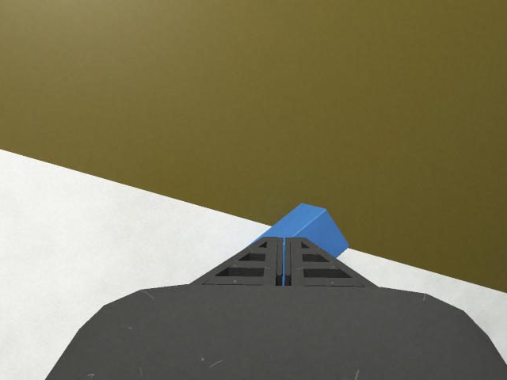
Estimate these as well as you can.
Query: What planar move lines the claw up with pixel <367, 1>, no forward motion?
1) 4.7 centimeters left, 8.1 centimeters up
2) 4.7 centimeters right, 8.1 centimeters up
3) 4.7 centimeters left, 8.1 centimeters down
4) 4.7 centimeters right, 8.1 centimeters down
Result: 2
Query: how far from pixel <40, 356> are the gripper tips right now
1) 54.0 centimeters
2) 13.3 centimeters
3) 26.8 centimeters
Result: 2
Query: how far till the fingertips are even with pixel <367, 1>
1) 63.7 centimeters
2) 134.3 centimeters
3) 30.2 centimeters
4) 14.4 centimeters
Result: 4
